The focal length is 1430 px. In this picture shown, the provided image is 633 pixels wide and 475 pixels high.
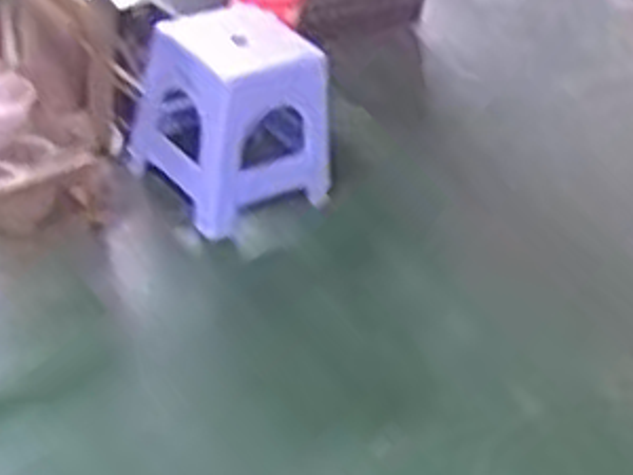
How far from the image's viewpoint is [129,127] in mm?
2357

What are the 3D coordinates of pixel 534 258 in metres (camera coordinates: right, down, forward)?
(0.385, 0.037, 2.518)

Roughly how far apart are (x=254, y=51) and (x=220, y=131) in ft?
0.53

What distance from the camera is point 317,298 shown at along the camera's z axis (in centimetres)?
243.3

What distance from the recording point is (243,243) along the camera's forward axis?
248.0 centimetres

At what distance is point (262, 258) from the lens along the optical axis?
2.49 meters

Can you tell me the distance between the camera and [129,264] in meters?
2.40

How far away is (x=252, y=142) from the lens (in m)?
2.49

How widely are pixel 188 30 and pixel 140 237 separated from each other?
0.36m

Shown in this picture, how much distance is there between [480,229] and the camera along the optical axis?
256.8cm

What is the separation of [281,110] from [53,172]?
1.384 feet

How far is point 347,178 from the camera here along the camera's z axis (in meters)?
2.61

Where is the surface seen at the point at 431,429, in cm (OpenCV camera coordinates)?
(17.3, 28.9, 215.3)

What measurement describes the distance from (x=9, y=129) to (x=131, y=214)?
0.882 feet

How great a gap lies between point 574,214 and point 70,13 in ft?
3.23

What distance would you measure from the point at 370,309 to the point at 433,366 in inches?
6.86

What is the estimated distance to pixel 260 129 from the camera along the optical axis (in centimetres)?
248.8

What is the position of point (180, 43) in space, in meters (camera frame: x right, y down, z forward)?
(-0.233, -0.332, 2.464)
